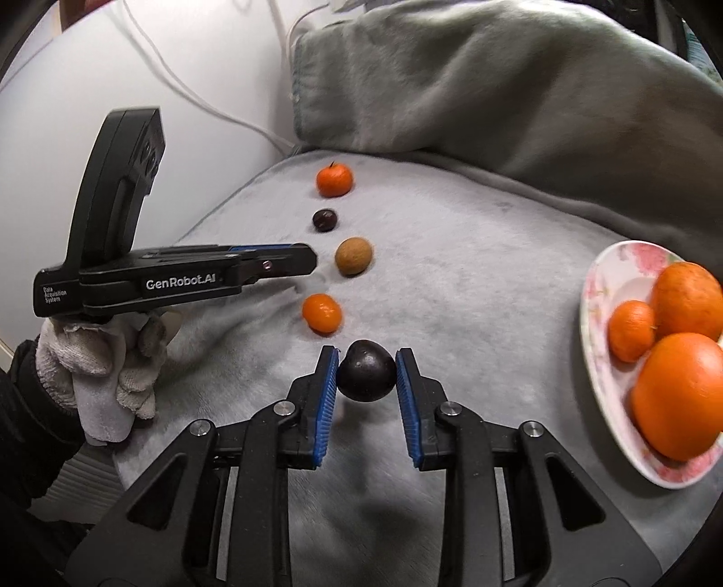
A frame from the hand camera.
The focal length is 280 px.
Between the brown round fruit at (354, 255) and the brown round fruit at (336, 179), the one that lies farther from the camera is the brown round fruit at (336, 179).
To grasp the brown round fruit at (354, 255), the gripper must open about 1.1 inches.
